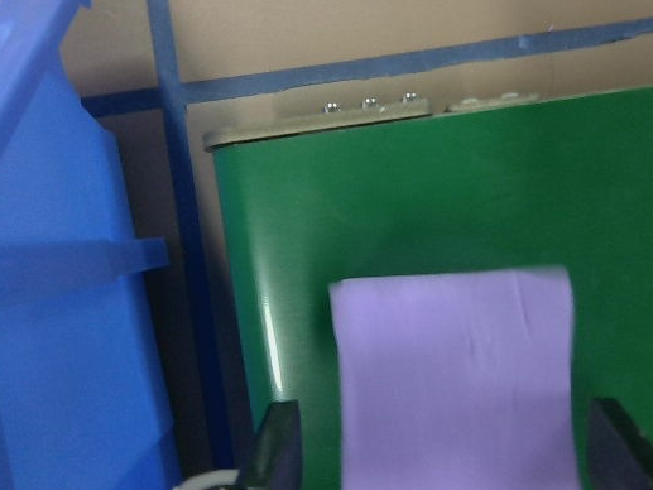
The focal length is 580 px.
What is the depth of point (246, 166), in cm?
19.8
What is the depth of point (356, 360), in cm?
18.1
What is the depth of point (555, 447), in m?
0.18
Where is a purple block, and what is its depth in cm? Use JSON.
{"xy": [455, 361], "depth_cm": 17.8}
